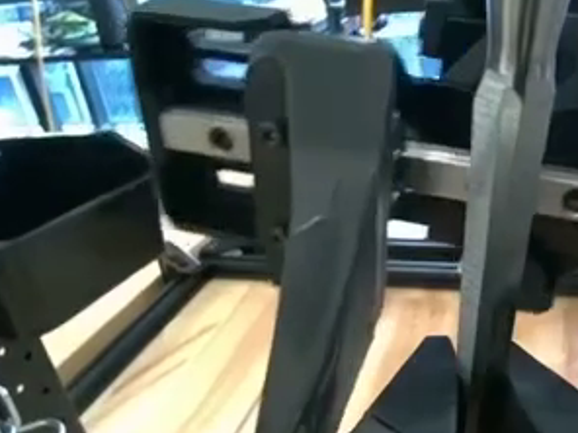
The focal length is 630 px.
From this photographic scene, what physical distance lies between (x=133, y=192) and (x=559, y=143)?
0.649 ft

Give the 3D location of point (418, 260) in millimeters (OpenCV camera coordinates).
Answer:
(138, 47, 659)

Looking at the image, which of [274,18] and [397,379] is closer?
[397,379]

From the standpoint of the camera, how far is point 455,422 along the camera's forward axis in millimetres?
71

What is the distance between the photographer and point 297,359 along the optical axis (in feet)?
0.271

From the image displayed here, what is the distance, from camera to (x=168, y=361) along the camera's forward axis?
0.595 metres

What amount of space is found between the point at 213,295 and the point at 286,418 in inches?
24.64

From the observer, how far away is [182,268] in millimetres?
729

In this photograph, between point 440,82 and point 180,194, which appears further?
point 180,194

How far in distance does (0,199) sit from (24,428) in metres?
0.130

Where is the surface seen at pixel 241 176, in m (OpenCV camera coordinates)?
(-0.012, -0.010, 0.170)

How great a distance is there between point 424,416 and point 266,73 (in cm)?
7.6

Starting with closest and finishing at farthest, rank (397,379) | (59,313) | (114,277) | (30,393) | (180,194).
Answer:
1. (397,379)
2. (180,194)
3. (59,313)
4. (114,277)
5. (30,393)

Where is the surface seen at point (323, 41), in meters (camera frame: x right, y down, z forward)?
(0.007, -0.032, 0.121)

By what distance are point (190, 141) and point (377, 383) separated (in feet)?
1.303

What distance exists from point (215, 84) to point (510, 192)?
9.7cm

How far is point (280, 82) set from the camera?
124 mm

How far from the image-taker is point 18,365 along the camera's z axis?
1.249 ft

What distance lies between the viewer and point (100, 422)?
1.757 feet

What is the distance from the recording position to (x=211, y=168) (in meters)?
0.165

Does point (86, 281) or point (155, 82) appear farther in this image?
point (86, 281)

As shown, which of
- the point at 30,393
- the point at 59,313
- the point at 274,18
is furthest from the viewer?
the point at 30,393

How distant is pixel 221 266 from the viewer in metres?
0.725
